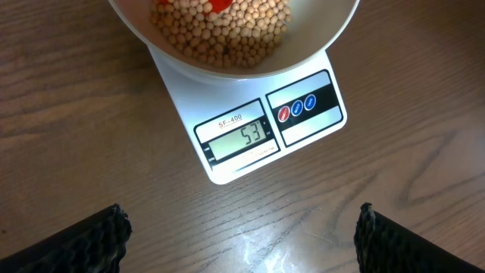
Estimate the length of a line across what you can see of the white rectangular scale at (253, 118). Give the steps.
Real span: about 15.0 cm
Edge pixels: (182, 119), (325, 54)
Span in pixels = sqrt((325 - 182)^2 + (119 - 54)^2) = 157 px
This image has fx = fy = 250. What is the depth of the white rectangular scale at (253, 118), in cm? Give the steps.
Distance = focal length * real span / span in pixels = 250 * 15.0 / 157 = 23.9 cm
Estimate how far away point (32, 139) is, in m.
0.222
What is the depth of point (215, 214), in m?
0.248
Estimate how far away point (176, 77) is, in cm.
21.8
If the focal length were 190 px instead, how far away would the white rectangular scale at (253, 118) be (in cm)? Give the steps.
Distance = focal length * real span / span in pixels = 190 * 15.0 / 157 = 18.2 cm
